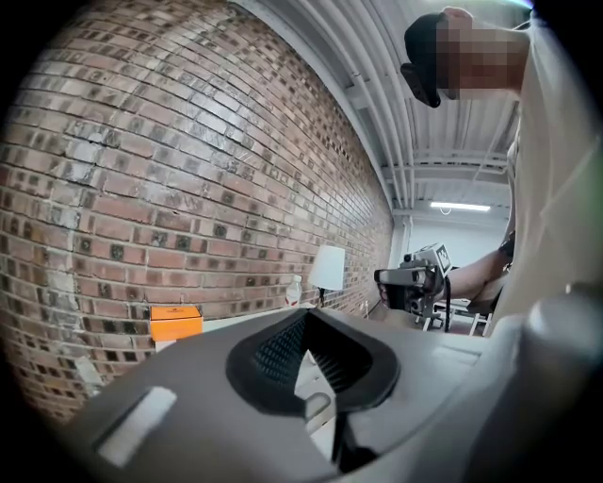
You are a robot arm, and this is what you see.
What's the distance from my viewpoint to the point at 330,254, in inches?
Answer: 24.5 in
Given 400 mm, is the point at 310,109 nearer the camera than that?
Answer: no
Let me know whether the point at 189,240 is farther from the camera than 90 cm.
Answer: no
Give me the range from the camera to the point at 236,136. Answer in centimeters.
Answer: 46.5 cm
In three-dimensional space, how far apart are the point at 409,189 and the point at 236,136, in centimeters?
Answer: 391.1 cm
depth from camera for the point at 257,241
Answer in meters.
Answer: 0.618 m
